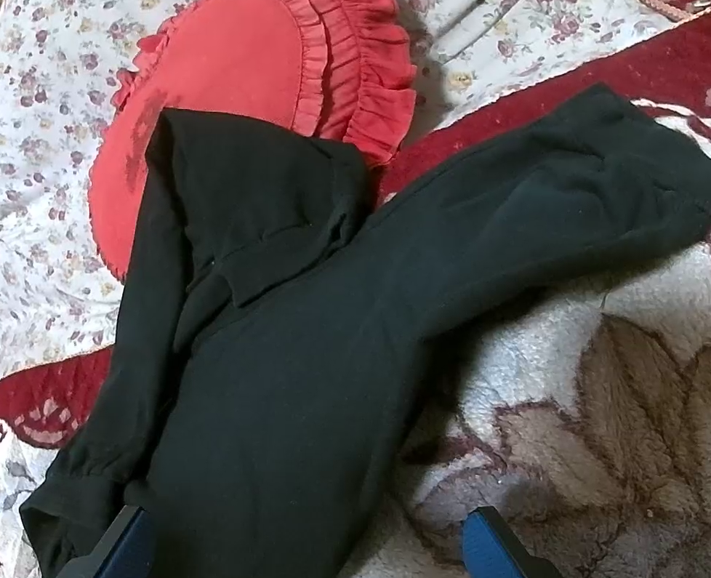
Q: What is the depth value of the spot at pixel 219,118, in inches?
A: 13.1 inches
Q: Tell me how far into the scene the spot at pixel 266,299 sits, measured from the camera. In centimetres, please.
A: 28.5 centimetres
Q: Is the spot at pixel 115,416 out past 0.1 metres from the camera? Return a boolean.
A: True
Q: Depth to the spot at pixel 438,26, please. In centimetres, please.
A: 39.8 centimetres
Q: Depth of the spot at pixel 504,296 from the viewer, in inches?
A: 6.2 inches
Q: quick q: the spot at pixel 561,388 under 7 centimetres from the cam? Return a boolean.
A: False
